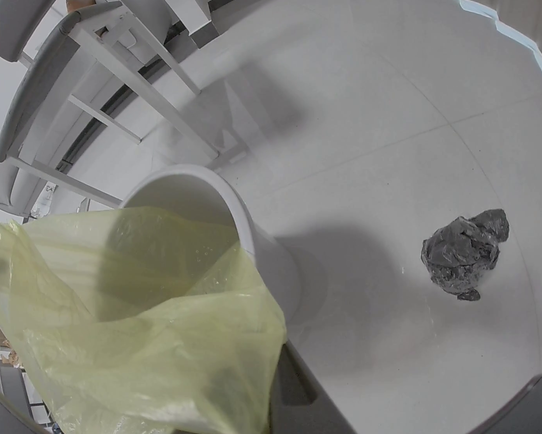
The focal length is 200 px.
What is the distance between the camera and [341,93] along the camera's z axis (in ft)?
1.418

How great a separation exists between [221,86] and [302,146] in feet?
1.440

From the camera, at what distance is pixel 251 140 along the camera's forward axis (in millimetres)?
481

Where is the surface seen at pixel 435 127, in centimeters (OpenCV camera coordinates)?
(33.6, -18.2, 32.5)

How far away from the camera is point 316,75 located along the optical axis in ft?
1.575

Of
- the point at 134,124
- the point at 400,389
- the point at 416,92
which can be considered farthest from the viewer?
the point at 134,124

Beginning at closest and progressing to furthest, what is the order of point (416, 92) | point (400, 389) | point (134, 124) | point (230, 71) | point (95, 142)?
point (400, 389)
point (416, 92)
point (230, 71)
point (134, 124)
point (95, 142)

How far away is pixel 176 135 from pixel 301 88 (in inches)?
17.21

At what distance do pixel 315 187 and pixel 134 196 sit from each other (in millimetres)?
303

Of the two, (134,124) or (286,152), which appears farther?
(134,124)

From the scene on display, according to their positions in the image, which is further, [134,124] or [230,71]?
[134,124]

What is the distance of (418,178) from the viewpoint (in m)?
0.315

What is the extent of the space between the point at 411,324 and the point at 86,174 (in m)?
1.581

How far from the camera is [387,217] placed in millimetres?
317

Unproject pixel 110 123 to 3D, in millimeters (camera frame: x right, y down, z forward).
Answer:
(-619, -371, 606)

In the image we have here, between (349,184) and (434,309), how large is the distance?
0.834 feet

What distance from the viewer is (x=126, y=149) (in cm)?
77.8

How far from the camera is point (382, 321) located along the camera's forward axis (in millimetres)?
270

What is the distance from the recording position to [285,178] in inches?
16.24

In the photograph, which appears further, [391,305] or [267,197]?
[267,197]

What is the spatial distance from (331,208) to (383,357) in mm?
263

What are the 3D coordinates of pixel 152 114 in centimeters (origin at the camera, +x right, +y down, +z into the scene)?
(-54.1, -48.1, 78.7)

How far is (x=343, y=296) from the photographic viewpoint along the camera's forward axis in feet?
0.999
